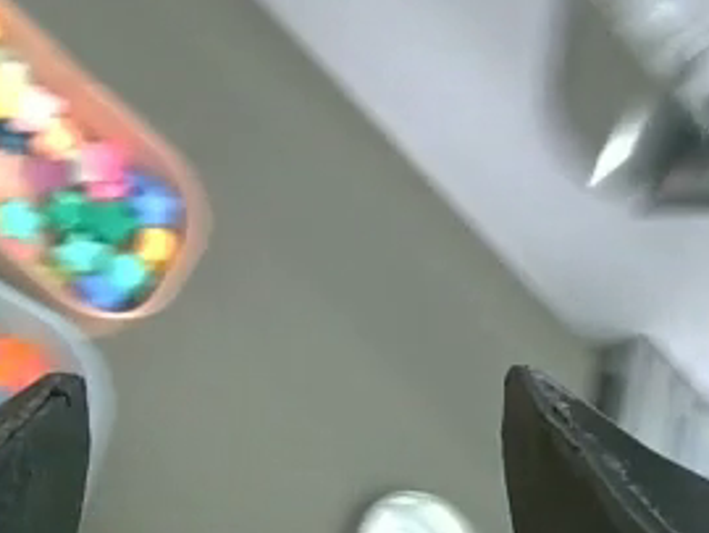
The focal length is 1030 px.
(1) camera to point column 158, row 108 distance pls
Solution: 549 mm
(2) ok so point column 689, row 51 and point column 30, row 403, which one is further away from the camera in this shot
Solution: point column 689, row 51
(3) Camera distance of point column 185, row 122?
Solution: 558 mm
(4) Calculate the distance from point column 17, row 526 to point column 355, row 171.
Solution: 539 mm
(5) Is point column 387, row 505 nearer to the point the photo was taken from than point column 17, row 526? Reply YES or NO.
Solution: NO
(6) So how far away from us is point column 355, row 171 in this picture?
Solution: 643 mm
